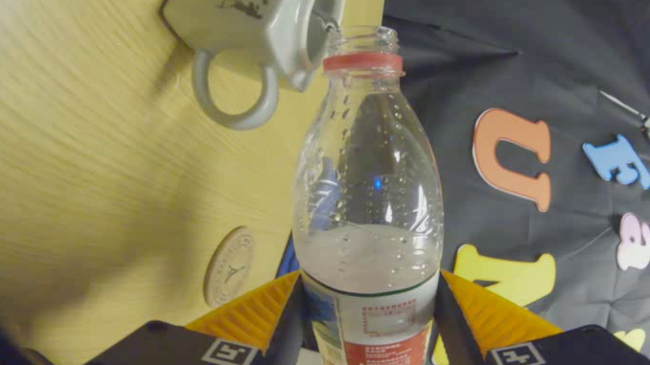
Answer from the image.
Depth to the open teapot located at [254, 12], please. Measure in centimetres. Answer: 9.1 cm.
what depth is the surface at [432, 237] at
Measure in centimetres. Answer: 10.8 cm.
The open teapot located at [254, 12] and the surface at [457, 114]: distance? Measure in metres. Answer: 0.871 m.
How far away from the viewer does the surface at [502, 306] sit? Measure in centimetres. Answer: 9.7 cm.
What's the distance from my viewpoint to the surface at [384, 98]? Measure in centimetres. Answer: 10.4 cm.
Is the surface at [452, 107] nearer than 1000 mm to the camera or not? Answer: Yes.
